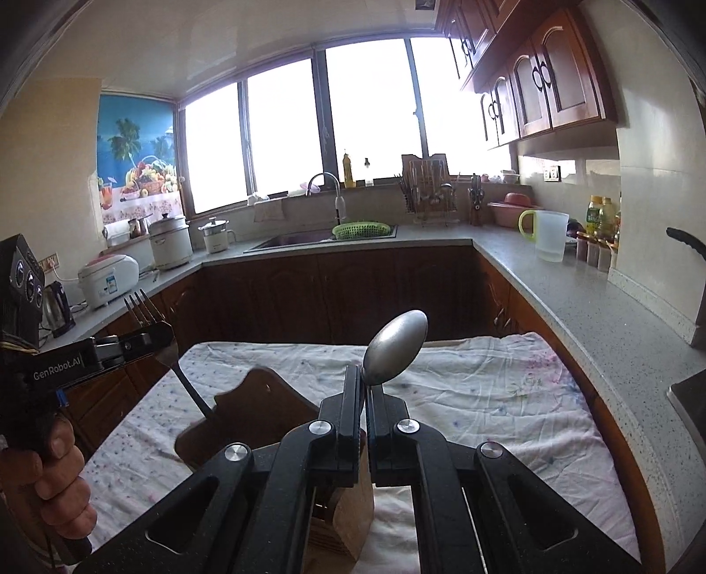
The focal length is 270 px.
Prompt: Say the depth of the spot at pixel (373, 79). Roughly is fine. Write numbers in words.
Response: One hundred sixty-one centimetres.

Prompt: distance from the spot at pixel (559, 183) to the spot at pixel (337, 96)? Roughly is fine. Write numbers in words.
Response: One hundred seventy-one centimetres.

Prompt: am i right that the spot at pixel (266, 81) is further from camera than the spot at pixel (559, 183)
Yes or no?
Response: Yes.

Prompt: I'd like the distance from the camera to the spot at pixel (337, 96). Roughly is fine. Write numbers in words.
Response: One hundred sixty-eight centimetres.

